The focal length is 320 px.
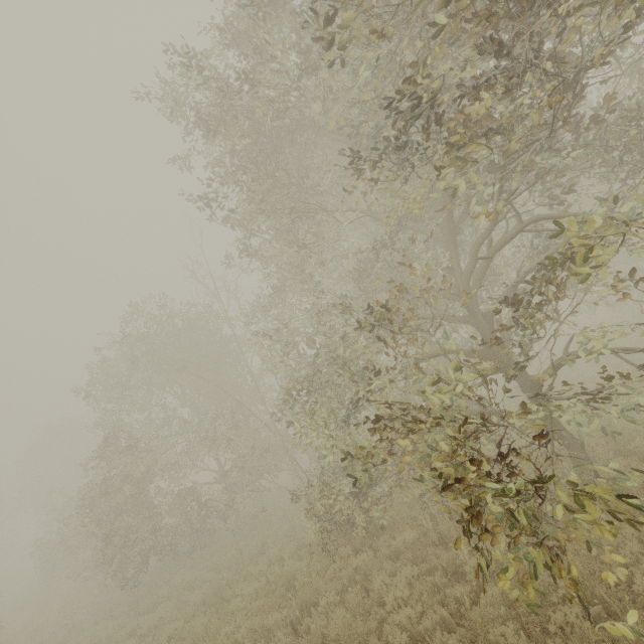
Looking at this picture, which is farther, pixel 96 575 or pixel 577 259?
pixel 96 575

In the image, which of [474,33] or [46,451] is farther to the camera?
[46,451]

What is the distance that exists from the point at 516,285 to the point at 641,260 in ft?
52.8

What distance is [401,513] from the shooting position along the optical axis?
32.3 feet

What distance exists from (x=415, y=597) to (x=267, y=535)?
854cm

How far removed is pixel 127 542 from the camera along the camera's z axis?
46.3ft

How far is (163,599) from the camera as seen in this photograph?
11625mm

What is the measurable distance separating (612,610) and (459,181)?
22.1 feet

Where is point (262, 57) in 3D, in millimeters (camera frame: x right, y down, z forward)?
(-1248, -5505, 6711)

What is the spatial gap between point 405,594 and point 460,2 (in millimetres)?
9357

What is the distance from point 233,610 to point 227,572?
2.90 meters

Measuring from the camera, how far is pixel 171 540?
14852 millimetres

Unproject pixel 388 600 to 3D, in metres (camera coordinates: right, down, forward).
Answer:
(1.36, 5.65, 6.54)

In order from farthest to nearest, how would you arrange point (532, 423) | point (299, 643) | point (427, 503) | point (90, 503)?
point (90, 503) > point (427, 503) > point (299, 643) > point (532, 423)

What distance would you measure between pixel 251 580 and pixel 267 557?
992 millimetres

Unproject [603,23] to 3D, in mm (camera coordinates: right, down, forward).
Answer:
(2615, -2774, 2994)

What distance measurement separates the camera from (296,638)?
7.53m

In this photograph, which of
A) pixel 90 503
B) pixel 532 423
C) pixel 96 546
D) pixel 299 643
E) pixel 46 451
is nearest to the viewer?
pixel 532 423

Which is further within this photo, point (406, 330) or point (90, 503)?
point (90, 503)

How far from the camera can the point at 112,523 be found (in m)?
15.0

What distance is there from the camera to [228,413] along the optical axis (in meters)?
14.9

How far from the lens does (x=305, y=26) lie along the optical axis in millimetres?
3699

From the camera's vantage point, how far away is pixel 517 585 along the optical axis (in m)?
5.92
